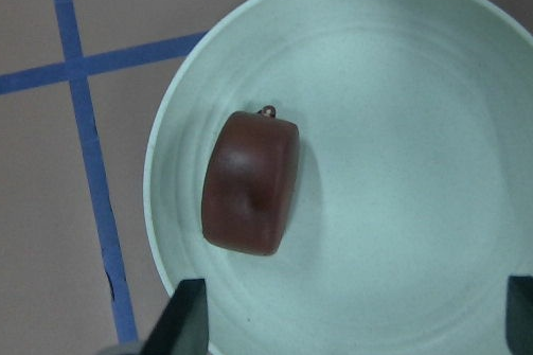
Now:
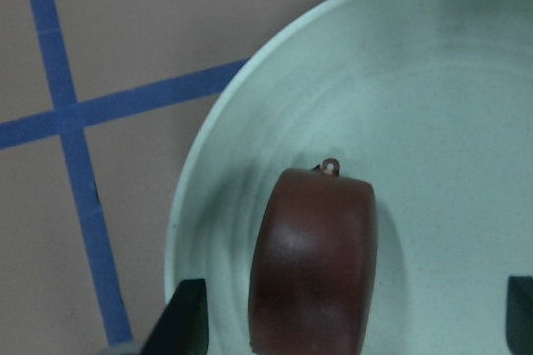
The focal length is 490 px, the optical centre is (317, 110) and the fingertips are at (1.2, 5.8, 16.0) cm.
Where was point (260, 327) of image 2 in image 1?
[208, 219]
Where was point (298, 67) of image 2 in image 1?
[248, 37]
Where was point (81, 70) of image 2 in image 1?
[87, 32]
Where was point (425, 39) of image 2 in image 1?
[344, 22]
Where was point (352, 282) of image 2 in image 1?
[274, 189]
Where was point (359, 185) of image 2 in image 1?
[287, 125]
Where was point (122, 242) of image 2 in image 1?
[113, 163]
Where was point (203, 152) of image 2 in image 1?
[175, 95]
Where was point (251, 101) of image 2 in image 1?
[212, 61]
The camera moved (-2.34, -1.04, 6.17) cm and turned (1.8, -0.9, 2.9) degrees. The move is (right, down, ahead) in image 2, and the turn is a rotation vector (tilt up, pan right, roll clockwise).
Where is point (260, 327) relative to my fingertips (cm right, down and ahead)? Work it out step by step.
Same point in image 1: (208, 219)
Lens distortion: small
Without the rotation = (208, 219) rotated by (-1.8, 0.9, -2.9) degrees = (221, 240)
Disparity in y = 240 - 327 = -87 px
Pixels from centre = 240 - 110 = 130 px
Depth = (focal length * move down - pixels from centre * move ahead) / disparity = (490 * (-1.04) - 130 * 6.17) / (-87) = (-509.6 - 802.1) / (-87) = -1311.7 / (-87) = 15.1 cm
Right of the camera = (x - centre x) * depth / focal length = (260 - 317) * 15.1 / 490 = -1.8 cm
Down from the camera = (y - centre y) * depth / focal length = (327 - 110) * 15.1 / 490 = 6.7 cm
From the fingertips = (right, down, depth) - fingertips = (-1.8, 6.7, 15.1) - (1.2, 5.8, 16.0) = (-3.0, 0.9, -0.9) cm
Between the fingers? maybe
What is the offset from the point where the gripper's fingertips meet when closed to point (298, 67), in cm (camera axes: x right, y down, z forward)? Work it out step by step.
Same point in image 1: (248, 37)
Lens distortion: small
Without the rotation = (248, 37) rotated by (-1.8, 0.9, -2.9) degrees = (253, 56)
Disparity in x = 253 - 298 = -45 px
Pixels from centre = 253 - 317 = -64 px
Depth = (focal length * move right - pixels from centre * move ahead) / disparity = (490 * (-2.34) - (-64) * 6.17) / (-45) = (-1146.6 - (-394.88)) / (-45) = -751.72 / (-45) = 16.7 cm
Right of the camera = (x - centre x) * depth / focal length = (298 - 317) * 16.7 / 490 = -0.6 cm
Down from the camera = (y - centre y) * depth / focal length = (67 - 110) * 16.7 / 490 = -1.5 cm
From the fingertips = (right, down, depth) - fingertips = (-0.6, -1.5, 16.7) - (1.2, 5.8, 16.0) = (-1.8, -7.3, 0.7) cm
Between the fingers? no
